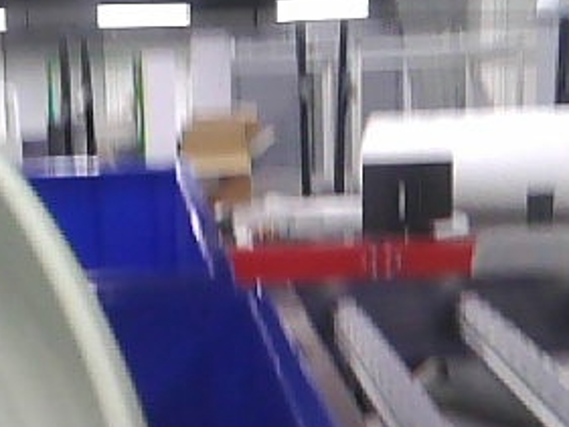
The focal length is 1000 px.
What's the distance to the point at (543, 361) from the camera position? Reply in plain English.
Roughly 1077 mm.
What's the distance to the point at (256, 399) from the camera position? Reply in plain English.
Roughly 611 mm.
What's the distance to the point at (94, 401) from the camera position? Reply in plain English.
Roughly 145 mm.
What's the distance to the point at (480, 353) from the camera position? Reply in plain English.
Roughly 1192 mm.
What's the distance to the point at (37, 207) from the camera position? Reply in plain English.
Roughly 124 mm.
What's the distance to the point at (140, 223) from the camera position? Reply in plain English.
Roughly 1138 mm.
